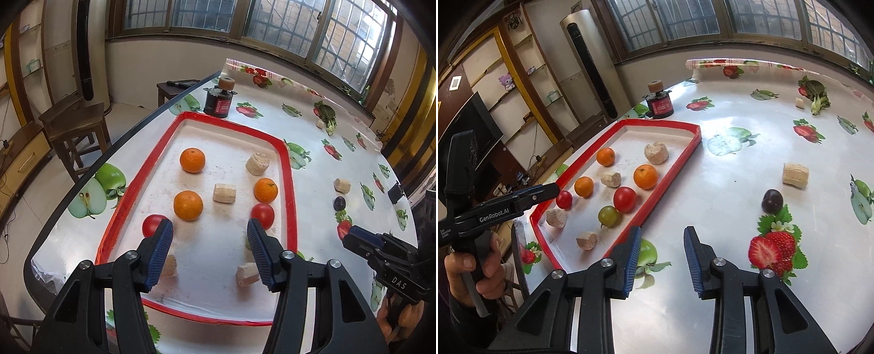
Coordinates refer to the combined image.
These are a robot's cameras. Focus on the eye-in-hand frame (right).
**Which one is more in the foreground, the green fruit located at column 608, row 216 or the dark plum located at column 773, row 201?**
dark plum

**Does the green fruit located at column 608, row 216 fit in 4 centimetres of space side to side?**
Yes

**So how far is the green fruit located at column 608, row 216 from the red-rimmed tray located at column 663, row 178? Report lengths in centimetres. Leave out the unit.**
8.6

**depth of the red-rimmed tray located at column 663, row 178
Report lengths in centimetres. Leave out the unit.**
20.8

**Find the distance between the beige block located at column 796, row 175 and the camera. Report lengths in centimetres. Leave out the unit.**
15.8

